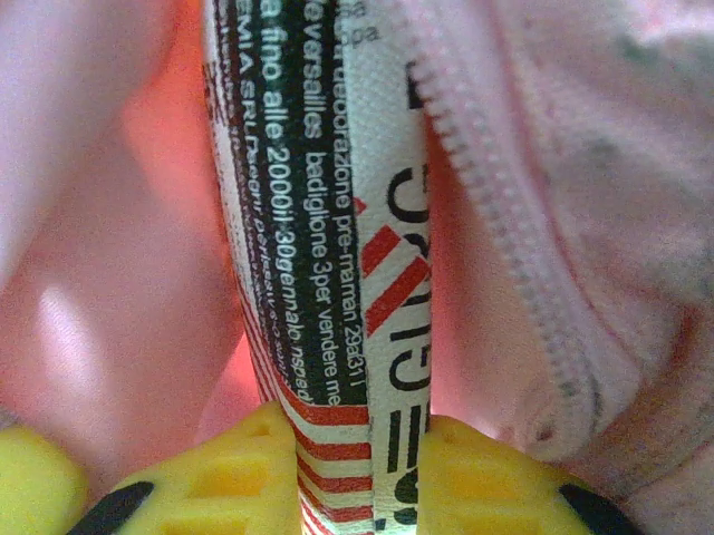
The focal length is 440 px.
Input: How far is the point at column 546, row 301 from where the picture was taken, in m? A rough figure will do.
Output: 0.06
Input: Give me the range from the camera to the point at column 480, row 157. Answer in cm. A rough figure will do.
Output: 6
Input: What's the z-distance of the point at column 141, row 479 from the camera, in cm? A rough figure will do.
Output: 7
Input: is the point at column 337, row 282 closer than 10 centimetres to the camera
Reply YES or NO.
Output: YES
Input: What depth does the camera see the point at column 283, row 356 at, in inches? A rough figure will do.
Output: 3
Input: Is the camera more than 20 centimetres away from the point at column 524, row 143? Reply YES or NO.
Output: NO
